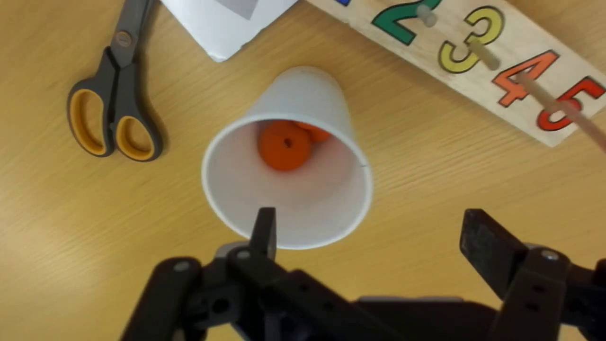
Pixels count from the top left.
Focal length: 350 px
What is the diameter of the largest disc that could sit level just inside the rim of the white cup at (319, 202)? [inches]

3.1 inches

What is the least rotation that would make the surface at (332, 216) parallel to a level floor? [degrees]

85°

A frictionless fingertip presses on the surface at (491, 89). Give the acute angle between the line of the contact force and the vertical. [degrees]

5°

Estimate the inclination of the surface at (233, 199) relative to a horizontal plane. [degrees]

80°

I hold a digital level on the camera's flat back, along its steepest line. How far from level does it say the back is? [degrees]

36°

